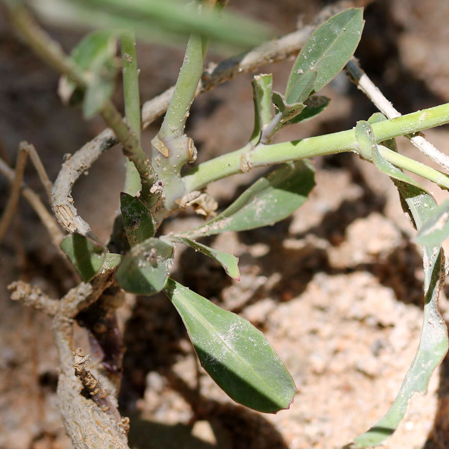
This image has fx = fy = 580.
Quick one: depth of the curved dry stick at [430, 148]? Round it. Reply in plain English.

Around 4 in.

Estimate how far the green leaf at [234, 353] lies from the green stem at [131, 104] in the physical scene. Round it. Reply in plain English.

approx 2 in

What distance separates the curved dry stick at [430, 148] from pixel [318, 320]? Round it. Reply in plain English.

The distance is about 2 in.

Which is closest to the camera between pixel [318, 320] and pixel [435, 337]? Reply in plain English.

Closer: pixel [435, 337]

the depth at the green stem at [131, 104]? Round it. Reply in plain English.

Looks like 4 in.

